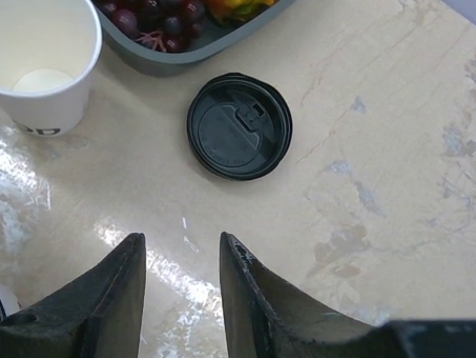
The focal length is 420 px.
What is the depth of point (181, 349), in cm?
33.4
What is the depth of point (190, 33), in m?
0.350
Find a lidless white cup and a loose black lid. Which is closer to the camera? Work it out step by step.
Lidless white cup: at (25, 44), depth ~ 31.3 cm
Loose black lid: at (240, 126), depth ~ 36.4 cm
Comparison: 31.3 < 36.4
Answer: lidless white cup
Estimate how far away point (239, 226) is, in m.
0.364
